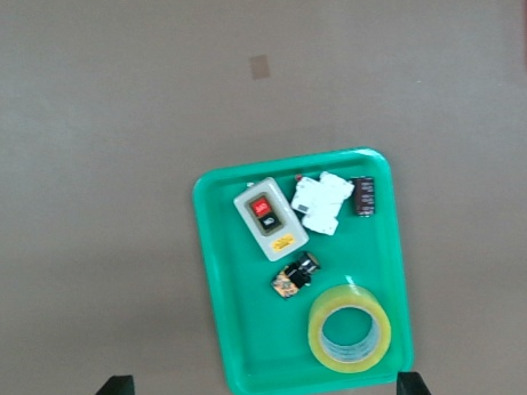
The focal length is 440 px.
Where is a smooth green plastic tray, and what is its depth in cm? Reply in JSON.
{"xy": [268, 359], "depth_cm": 64.2}
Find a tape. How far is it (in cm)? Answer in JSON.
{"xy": [357, 357], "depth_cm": 60.4}
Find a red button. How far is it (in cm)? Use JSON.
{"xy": [261, 207], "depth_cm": 56.3}
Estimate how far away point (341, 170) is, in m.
0.597
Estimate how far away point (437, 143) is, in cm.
60.3
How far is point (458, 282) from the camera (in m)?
0.630
